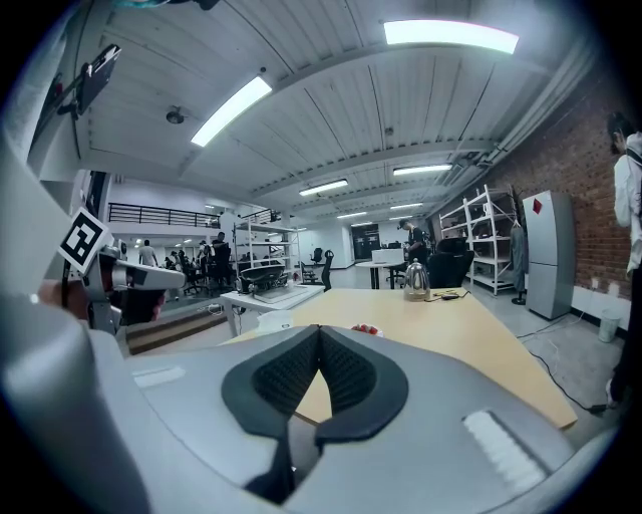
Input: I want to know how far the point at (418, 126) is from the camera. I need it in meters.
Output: Approx. 1.75 m
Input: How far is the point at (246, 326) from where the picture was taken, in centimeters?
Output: Approx. 212 cm
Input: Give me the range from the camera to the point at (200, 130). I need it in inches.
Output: Approx. 44 in
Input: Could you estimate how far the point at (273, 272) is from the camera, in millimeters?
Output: Approx. 1034 mm
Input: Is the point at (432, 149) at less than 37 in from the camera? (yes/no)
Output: No
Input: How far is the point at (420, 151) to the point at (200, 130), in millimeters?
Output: Approx. 3326 mm
